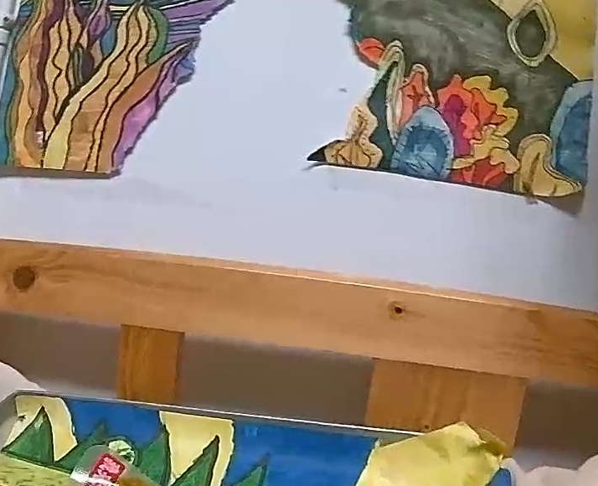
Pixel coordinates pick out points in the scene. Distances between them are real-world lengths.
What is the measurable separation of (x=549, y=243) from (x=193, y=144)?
12.08 inches

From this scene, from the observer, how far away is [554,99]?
1.641 ft

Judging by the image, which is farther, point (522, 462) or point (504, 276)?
point (504, 276)

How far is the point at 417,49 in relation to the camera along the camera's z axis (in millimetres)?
506

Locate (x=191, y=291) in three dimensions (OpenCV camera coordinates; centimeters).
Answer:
(-7.7, 3.4, 44.3)

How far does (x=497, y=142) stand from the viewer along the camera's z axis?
1.653 feet

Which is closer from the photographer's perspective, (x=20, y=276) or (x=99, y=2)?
(x=20, y=276)

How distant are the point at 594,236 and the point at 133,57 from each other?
1.378 feet

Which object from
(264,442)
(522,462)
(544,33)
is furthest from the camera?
(544,33)

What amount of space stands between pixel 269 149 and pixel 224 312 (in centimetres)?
14.7

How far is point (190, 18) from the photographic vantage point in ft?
1.69

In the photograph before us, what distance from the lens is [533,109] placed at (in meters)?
0.50

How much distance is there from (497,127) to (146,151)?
293mm

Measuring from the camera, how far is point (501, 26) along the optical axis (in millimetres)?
500

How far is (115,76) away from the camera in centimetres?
51.5

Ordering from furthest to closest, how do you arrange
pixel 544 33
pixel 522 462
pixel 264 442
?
pixel 544 33 > pixel 522 462 > pixel 264 442

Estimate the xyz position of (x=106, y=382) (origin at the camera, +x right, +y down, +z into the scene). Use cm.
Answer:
(-14.6, 10.4, 45.2)

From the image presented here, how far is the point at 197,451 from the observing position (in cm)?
40.1

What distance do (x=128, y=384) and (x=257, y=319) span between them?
10.9cm

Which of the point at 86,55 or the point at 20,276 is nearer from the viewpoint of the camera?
the point at 20,276

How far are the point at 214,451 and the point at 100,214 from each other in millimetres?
231

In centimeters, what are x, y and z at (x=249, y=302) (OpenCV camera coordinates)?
(-3.5, 4.2, 44.0)

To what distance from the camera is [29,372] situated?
1.498 feet
